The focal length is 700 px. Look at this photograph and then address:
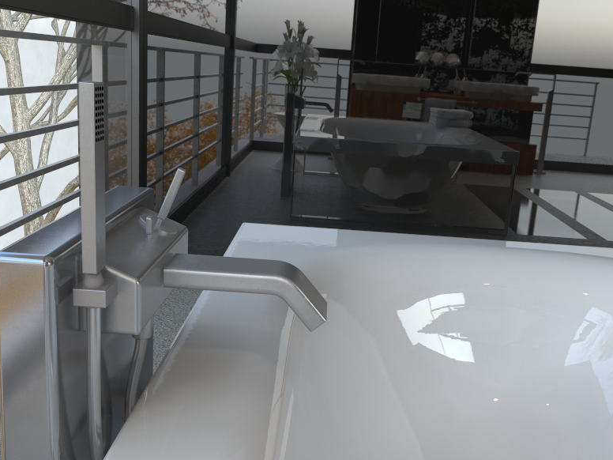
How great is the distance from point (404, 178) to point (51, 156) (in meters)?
1.65

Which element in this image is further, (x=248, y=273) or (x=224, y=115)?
(x=224, y=115)

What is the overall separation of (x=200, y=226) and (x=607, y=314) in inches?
73.2

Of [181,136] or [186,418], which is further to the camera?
[181,136]

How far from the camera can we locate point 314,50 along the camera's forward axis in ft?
9.37

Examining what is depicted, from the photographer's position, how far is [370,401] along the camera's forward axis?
147 cm

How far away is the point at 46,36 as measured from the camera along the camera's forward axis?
468 centimetres

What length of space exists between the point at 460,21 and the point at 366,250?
1.55 meters

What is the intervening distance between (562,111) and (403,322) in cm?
168

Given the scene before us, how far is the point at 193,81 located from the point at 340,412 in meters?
1.91

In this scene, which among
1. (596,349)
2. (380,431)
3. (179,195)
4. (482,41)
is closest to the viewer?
(380,431)

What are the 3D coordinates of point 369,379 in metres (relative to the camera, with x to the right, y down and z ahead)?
(0.14, 0.32, 1.50)

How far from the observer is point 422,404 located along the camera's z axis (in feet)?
5.14

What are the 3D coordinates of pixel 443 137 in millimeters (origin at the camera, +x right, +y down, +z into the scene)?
(572, -384, 2914)

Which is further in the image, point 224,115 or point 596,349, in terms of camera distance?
point 224,115

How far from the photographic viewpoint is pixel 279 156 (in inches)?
117

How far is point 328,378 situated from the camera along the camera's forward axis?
1.34m

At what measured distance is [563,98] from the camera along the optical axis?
2.86m

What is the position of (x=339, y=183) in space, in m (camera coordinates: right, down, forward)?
(0.14, -0.20, 2.97)

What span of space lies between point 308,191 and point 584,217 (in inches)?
46.7

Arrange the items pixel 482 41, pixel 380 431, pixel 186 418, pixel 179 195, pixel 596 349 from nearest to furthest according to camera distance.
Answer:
pixel 186 418
pixel 380 431
pixel 596 349
pixel 482 41
pixel 179 195

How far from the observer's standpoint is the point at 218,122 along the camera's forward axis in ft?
9.64

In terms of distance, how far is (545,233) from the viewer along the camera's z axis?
2987 mm
